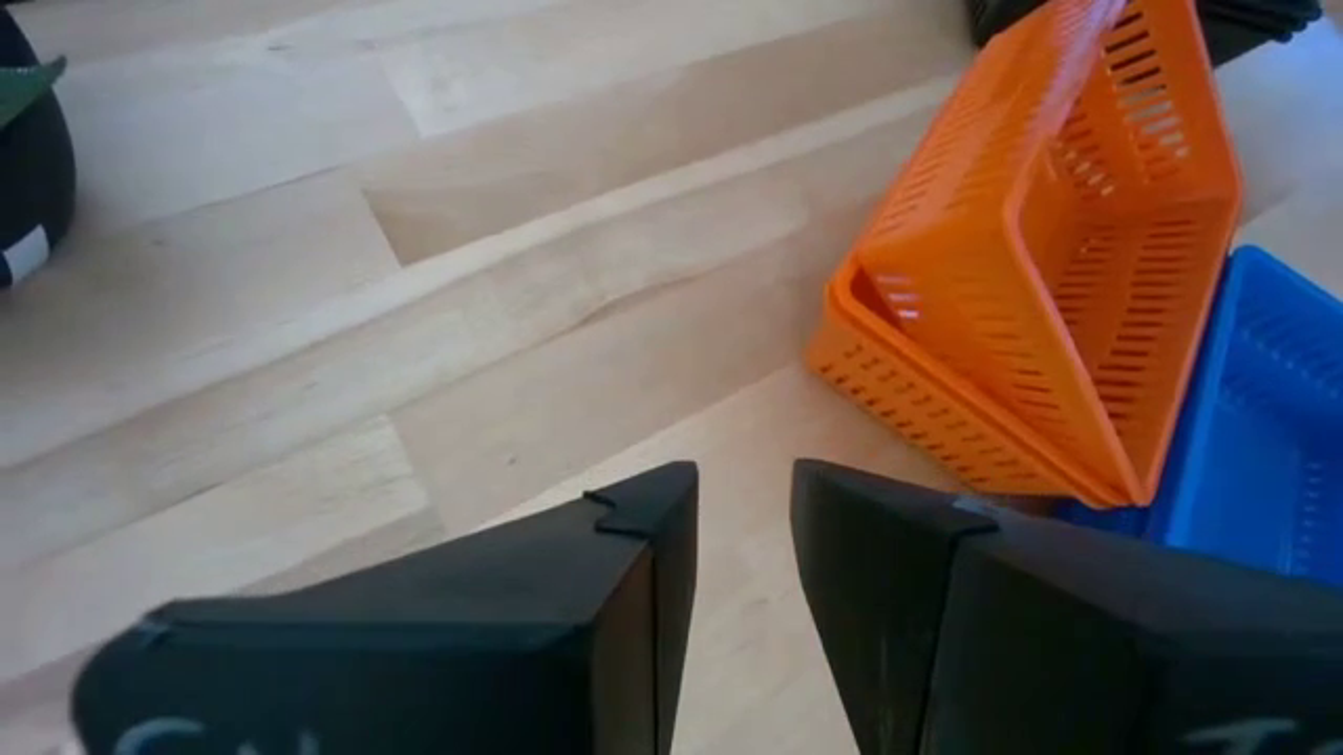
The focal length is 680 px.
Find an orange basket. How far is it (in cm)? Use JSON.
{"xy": [1046, 240], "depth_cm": 31.1}
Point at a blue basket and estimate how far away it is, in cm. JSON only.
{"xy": [1247, 506], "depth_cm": 28.3}
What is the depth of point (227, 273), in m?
0.22
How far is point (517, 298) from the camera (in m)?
0.25
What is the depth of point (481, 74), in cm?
27.8
